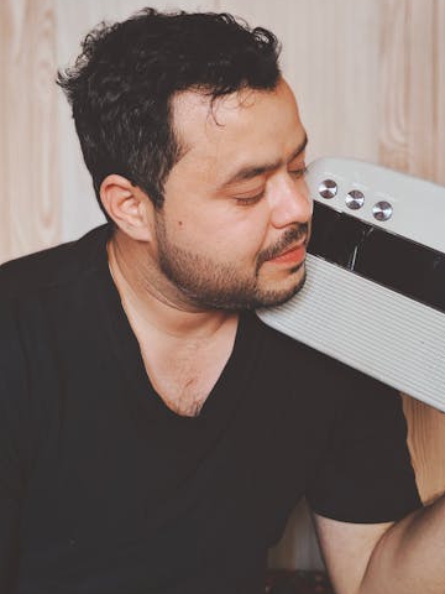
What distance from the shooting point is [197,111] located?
984mm

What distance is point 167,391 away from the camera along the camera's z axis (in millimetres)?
1117

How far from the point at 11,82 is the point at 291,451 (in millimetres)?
801

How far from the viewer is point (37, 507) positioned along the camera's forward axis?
1083 millimetres

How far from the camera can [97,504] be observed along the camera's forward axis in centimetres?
108

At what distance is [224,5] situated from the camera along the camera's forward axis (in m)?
1.52

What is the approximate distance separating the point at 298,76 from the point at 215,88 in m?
0.60

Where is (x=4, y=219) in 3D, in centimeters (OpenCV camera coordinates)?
(-37, -13, 162)

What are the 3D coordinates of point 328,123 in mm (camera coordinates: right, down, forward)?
(176, -289, 1567)

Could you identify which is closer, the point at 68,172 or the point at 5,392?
the point at 5,392

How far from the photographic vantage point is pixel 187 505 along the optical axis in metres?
1.10

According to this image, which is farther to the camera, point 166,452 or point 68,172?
point 68,172

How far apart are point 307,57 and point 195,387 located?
2.19 ft

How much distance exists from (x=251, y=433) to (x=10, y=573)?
1.01ft

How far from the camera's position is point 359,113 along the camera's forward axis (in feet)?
5.13

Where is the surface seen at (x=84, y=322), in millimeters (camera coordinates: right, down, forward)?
(-151, 27, 1064)

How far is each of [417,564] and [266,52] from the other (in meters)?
0.59

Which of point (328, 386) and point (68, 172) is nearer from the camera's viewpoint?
point (328, 386)

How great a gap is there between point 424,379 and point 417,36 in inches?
28.8

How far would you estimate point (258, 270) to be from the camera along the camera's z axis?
1.02 m

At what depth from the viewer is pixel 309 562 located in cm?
171
